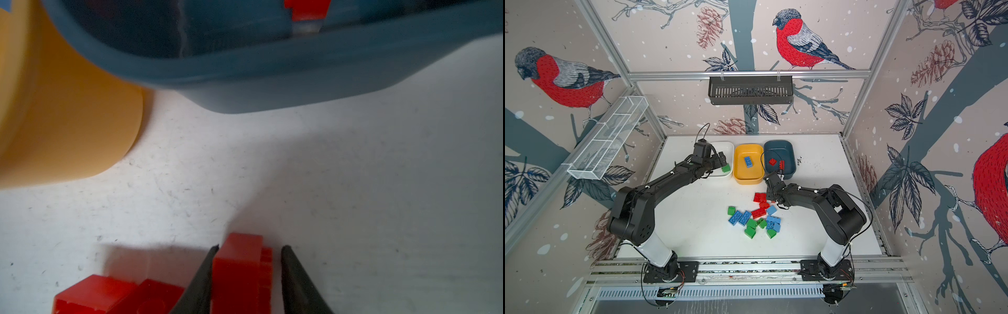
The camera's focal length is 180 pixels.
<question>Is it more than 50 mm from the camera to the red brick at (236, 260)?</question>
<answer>yes</answer>
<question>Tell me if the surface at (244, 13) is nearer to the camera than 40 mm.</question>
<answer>no</answer>
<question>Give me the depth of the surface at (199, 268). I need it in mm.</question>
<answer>75 mm</answer>
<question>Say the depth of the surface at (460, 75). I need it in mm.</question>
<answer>92 mm</answer>
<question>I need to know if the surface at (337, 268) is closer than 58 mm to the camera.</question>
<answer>no</answer>
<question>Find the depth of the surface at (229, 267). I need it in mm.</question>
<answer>72 mm</answer>
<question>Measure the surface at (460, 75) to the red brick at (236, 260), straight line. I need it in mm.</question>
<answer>142 mm</answer>
